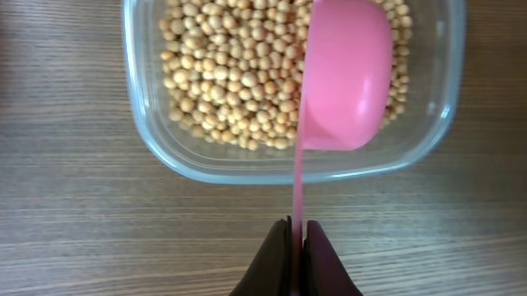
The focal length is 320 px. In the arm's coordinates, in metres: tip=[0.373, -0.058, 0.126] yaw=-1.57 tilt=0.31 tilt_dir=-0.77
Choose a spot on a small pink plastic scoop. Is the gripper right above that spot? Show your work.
Small pink plastic scoop: pixel (349, 42)
Spot straight below the gripper: (267, 160)
Error right in the image ≈ 0.025 m
Error up in the image ≈ 0.058 m
Image right, in the arm's axes = (cos(yaw), sin(yaw)) = (cos(-1.57), sin(-1.57)) = (0.001, -1.000)
Image up, in the arm's axes = (-sin(yaw), cos(yaw)) = (1.000, 0.001)
Move = error right × image right + error up × image up = 0.025 × (0.001, -1.000) + 0.058 × (1.000, 0.001) = (0.058, -0.025) m
Target = tip + move = (0.373, -0.058) + (0.058, -0.025) = (0.431, -0.083) m
Length of the move = √(0.058² + (-0.025)²) = 0.063 m
Lined up (within 0.02 m)? 0.063 ≥ 0.02, so no
